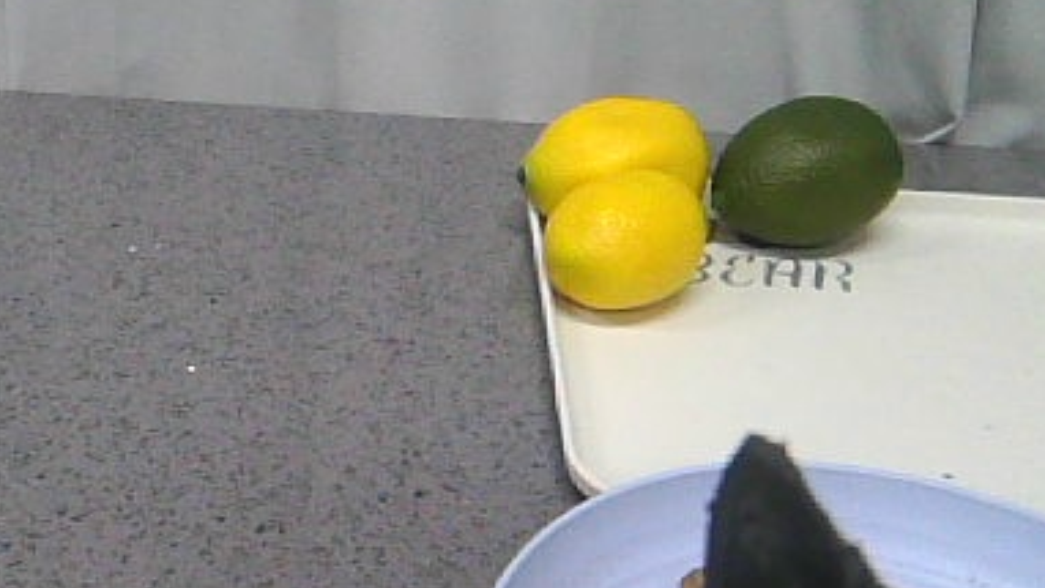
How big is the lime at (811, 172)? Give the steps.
Actual size ≈ 7.9 cm
Edge pixels: (715, 172), (901, 172)
Apparent size = 901 − 715 = 186 px
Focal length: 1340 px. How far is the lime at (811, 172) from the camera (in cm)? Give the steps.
Depth = focal length × actual size / apparent size = 1340 × 7.9 / 186 = 56.9 cm
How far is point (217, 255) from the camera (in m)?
0.604
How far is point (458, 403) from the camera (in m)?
0.506
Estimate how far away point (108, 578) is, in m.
0.414
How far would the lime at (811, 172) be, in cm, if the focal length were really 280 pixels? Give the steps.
Depth = focal length × actual size / apparent size = 280 × 7.9 / 186 = 11.9 cm
